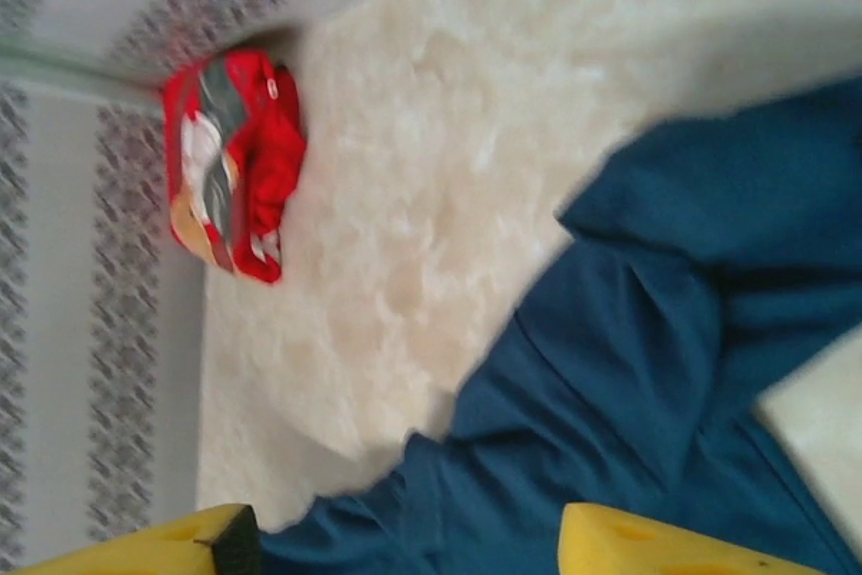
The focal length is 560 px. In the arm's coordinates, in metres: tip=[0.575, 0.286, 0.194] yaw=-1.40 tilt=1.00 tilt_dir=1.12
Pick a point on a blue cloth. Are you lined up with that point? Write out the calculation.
Blue cloth: at (708, 273)
Going straight down, the gripper lands at: (778, 435)
Offset right in the image ≈ -0.012 m
Offset up in the image ≈ 0.057 m
Image right, in the arm's axes = (cos(yaw), sin(yaw)) = (cos(-1.40), sin(-1.40)) = (0.170, -0.985)
Image up, in the arm's axes = (-sin(yaw), cos(yaw)) = (0.985, 0.170)
Move = offset right · image right + offset up · image up = -0.012 · (0.170, -0.985) + 0.057 · (0.985, 0.170) = (0.054, 0.022) m
Target = tip + move = (0.575, 0.286) + (0.054, 0.022) = (0.629, 0.308) m
Length of the move = √(0.054² + 0.022²) = 0.058 m
Lined up (within 0.02 m)? 0.058 ≥ 0.02, so no
